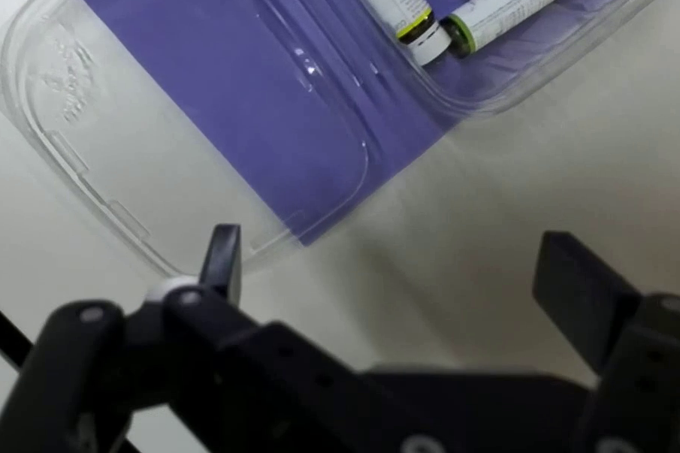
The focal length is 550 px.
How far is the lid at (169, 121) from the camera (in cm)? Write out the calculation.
Real size ≈ 14.7 cm
Edges: (87, 203), (280, 12)
Size in the image = √((280 − 87)² + (203 − 12)²) = 272 px
Distance = focal length × real size / size in the image = 550 × 14.7 / 272 = 29.7 cm
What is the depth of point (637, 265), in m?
0.346
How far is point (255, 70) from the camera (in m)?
0.295
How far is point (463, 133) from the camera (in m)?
0.315
